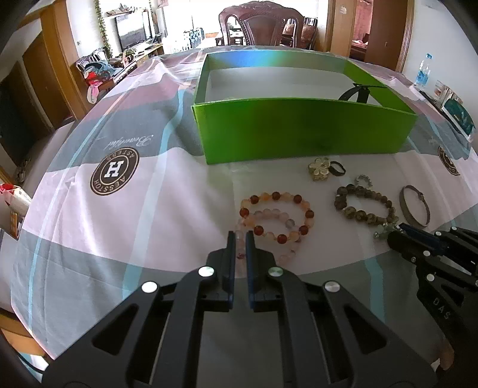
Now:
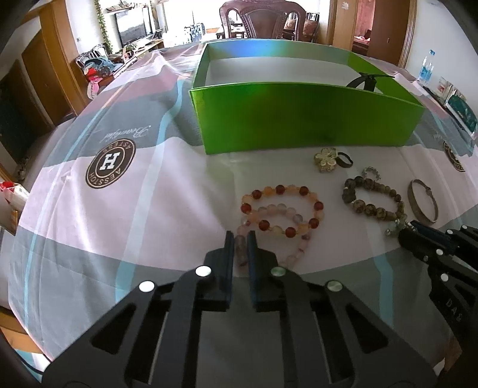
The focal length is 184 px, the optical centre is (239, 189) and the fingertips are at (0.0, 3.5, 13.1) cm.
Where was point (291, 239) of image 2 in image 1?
[282, 245]
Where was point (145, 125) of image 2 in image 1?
[147, 134]
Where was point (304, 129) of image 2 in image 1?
[300, 139]
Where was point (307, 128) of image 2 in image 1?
[302, 139]
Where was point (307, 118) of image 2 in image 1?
[302, 130]
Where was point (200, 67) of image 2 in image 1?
[201, 79]
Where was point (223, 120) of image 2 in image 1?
[223, 133]
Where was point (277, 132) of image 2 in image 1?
[274, 144]
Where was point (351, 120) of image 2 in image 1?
[344, 131]
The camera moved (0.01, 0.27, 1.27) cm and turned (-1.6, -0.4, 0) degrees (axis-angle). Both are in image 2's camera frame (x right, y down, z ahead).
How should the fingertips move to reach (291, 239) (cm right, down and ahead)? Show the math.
Same point in image 1: (282, 245)
Lens distortion: small
Corrected for the turn = (282, 245) rotated by (1.6, 0.4, 0) degrees = (283, 240)
Disparity in x = 283 - 291 = -8 px, too small to triangulate
Depth by eye ≈ 12.9 cm
Right of the camera ≈ 3.8 cm
Down from the camera ≈ 3.7 cm
From the fingertips = (right, down, depth) - fingertips = (3.8, 3.7, 12.9) - (0.0, 3.5, 13.1) = (3.8, 0.2, -0.2) cm
Would the fingertips close on that exact spot? maybe
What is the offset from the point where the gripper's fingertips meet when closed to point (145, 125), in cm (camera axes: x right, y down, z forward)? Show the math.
Same point in image 1: (147, 134)
Lens distortion: too large to triangulate
Depth by eye ≈ 22.3 cm
Right of the camera ≈ -13.2 cm
Down from the camera ≈ -8.9 cm
From the fingertips = (right, down, depth) - fingertips = (-13.2, -8.9, 22.3) - (0.0, 3.5, 13.1) = (-13.2, -12.4, 9.2) cm
Would the fingertips close on that exact spot? no
